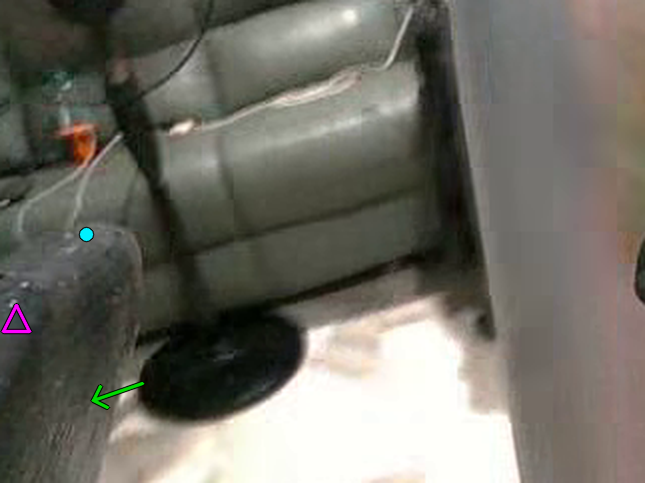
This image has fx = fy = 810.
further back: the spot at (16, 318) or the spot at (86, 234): The spot at (86, 234)
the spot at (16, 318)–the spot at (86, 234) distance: 2.7 centimetres
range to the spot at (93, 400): 8.9 centimetres
